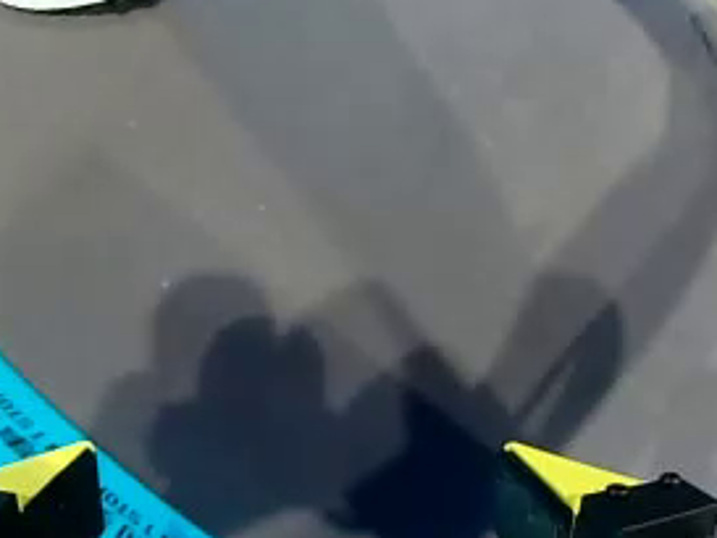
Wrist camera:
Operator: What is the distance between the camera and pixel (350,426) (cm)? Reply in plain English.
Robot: Measured from the camera, pixel (350,426) is 32.2 centimetres away.
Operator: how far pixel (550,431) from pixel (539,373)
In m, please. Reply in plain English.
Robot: Measured point to point, pixel (550,431) and pixel (539,373) are 0.041 metres apart.
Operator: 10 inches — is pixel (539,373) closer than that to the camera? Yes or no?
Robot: no
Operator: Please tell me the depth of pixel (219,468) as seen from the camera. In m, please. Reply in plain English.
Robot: Pixel (219,468) appears at a camera distance of 0.303 metres.
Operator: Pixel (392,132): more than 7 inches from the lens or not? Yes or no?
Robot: yes
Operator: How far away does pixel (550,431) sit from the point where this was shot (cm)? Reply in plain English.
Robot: Seen from the camera, pixel (550,431) lies at a depth of 34.8 centimetres.
